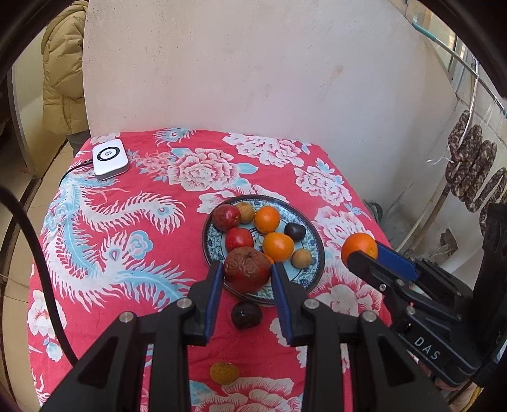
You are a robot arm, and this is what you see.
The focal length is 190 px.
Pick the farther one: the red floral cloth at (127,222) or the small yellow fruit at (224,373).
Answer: the red floral cloth
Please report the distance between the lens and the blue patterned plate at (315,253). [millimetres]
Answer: 230 millimetres
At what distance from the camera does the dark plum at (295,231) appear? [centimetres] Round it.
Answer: 23 centimetres
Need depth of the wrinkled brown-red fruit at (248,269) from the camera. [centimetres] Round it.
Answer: 11 centimetres
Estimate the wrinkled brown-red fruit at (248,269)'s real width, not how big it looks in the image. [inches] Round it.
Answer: 1 inch
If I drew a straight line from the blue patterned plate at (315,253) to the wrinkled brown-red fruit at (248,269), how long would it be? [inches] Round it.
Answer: 6 inches
